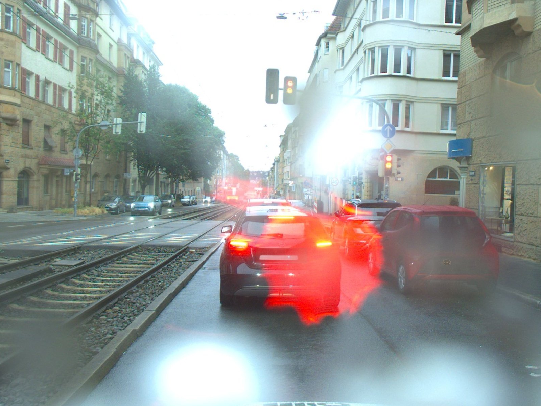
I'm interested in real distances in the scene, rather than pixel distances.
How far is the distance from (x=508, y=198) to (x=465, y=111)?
3234 mm

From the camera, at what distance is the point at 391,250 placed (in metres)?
10.1

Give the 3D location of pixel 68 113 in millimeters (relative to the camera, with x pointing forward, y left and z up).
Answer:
(38803, 14269, 5999)

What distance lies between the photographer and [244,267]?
7.58 m

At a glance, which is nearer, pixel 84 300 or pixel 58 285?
pixel 84 300

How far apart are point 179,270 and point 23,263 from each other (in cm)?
353

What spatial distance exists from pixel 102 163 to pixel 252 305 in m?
51.0

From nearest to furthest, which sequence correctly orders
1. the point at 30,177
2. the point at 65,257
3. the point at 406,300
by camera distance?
the point at 406,300
the point at 65,257
the point at 30,177

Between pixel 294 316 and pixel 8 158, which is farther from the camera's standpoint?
pixel 8 158

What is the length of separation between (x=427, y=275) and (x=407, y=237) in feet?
2.36

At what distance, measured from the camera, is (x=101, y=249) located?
52.6 ft

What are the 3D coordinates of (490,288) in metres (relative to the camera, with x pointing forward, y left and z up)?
(9.15, -3.70, -1.37)

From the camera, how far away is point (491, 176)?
675 inches

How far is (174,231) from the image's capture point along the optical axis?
2311 cm

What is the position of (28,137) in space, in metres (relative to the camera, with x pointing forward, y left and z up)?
(38.23, 16.85, 4.35)

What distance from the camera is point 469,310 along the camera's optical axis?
26.4 ft

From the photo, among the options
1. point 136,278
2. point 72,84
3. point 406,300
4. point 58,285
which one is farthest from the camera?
point 72,84

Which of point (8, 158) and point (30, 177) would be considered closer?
point (8, 158)

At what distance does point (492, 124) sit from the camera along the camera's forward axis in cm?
1647

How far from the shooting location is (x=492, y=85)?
16621mm

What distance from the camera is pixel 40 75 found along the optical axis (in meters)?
39.4

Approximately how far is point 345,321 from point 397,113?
33.6 metres

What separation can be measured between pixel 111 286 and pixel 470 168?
41.9 feet
